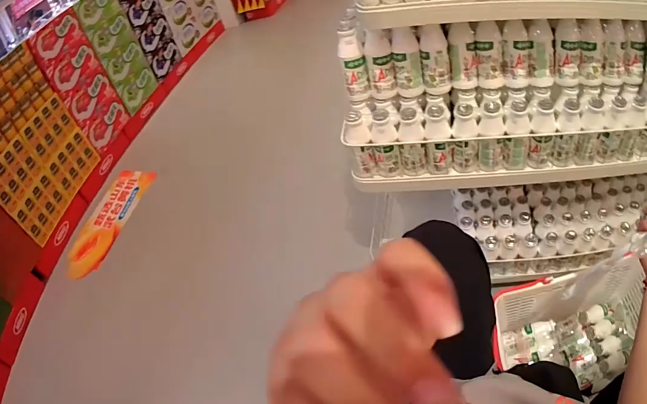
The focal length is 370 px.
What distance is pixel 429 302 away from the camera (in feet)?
0.345

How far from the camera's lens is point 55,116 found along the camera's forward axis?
1537 millimetres

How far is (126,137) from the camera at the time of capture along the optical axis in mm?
2061

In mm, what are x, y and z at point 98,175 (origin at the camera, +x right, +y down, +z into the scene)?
(-1304, -101, 1867)

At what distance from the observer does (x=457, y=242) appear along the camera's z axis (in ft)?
1.881

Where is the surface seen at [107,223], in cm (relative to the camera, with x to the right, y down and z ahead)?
(-110.5, 15.0, 167.7)

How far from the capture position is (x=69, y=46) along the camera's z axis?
153.7 cm

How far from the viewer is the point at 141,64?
2.070 m

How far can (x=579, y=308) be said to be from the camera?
2.567 feet

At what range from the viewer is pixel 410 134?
0.664 metres

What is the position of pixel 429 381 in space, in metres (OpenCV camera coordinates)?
(0.027, 0.050, 0.090)

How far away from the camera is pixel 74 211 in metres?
1.694
